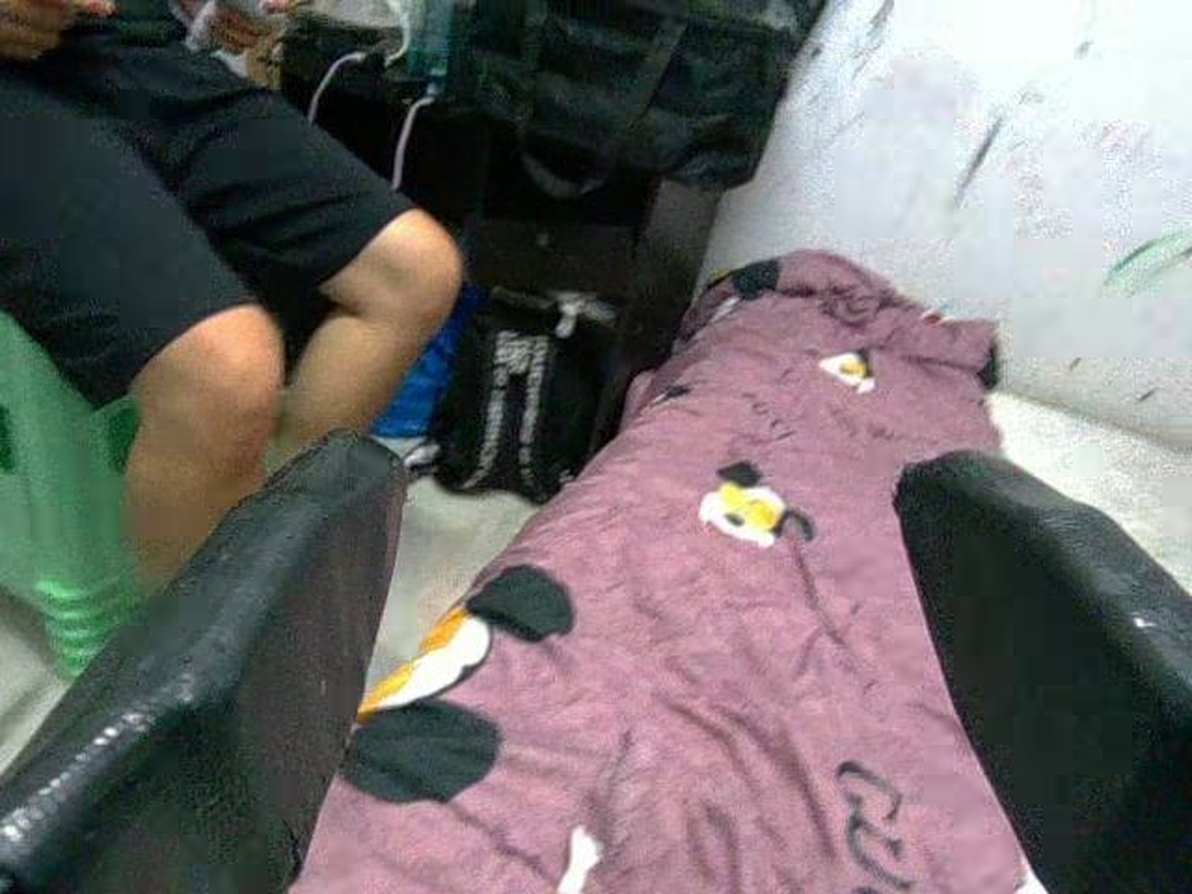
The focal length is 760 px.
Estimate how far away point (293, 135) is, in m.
0.821
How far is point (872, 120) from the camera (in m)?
1.289
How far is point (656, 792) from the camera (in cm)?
41.9
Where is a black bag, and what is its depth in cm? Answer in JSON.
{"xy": [663, 88], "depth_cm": 100.1}
